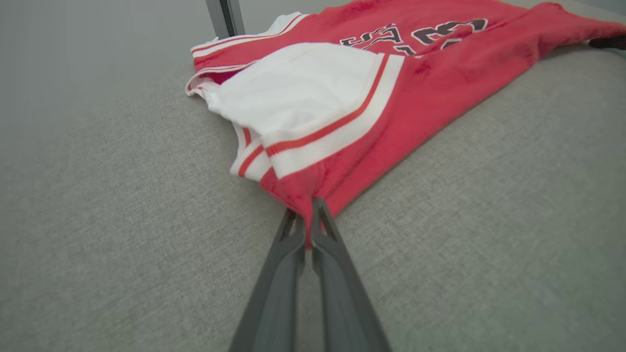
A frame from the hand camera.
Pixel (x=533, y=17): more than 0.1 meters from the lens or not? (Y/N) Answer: Y.
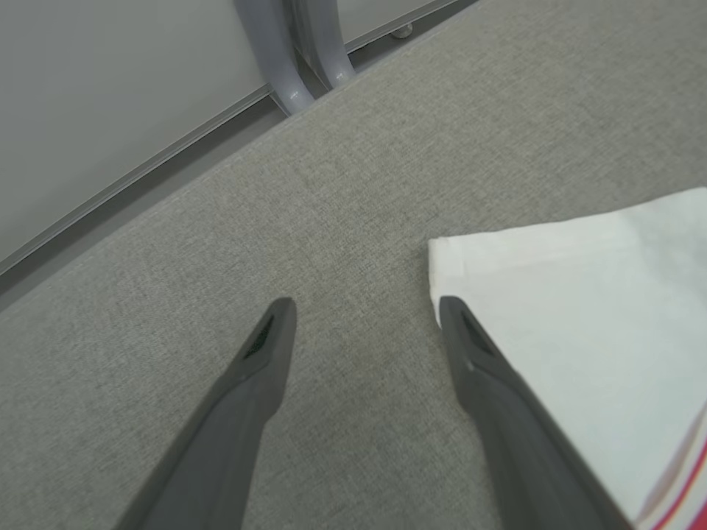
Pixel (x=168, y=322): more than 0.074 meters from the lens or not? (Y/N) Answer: Y.
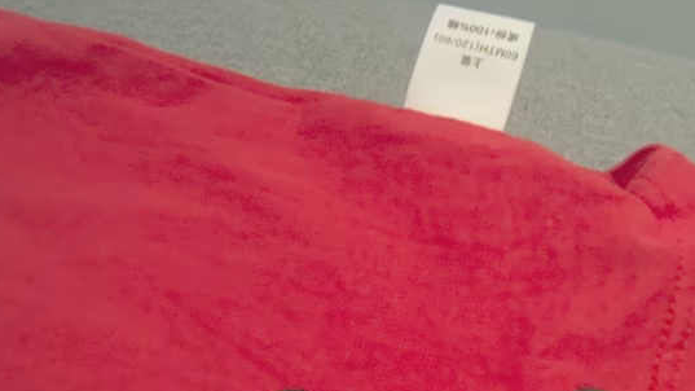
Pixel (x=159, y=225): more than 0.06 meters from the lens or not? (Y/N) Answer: Y.
